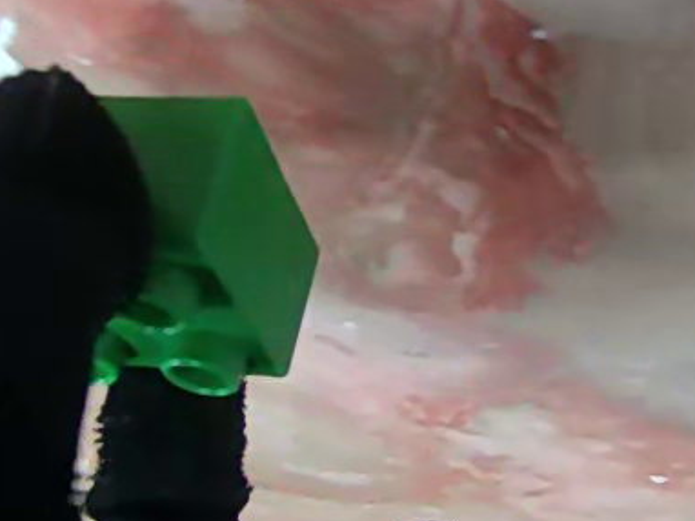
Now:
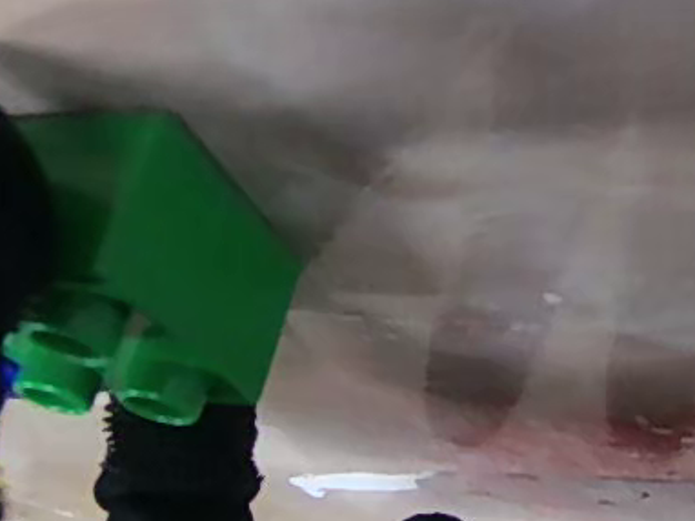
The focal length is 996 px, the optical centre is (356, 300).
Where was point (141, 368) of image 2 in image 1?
on the gripper
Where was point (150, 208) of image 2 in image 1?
moved
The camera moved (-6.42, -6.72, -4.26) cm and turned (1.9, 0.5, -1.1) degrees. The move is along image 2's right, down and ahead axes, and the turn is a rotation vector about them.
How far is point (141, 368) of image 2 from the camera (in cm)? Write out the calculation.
Same point in image 1: it moves with the camera, so can't triangulate
Estimated depth: about 10.6 cm
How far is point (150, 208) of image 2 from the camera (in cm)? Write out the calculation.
Same point in image 1: it moved, so can't triangulate
Estimated depth: about 10.0 cm
